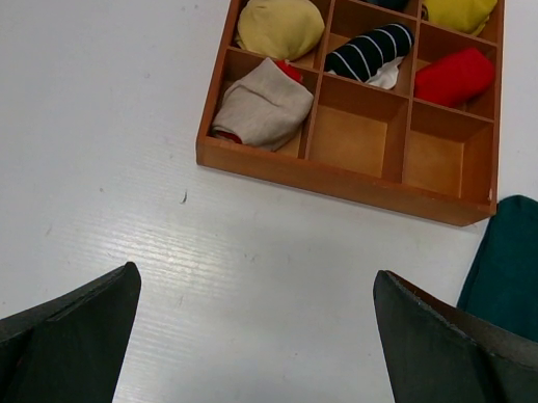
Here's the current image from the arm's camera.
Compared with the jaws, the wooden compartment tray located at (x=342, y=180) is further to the right in the image.
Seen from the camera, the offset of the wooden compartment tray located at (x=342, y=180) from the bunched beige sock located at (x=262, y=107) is 0.067m to the right, 0.058m down and 0.009m forward.
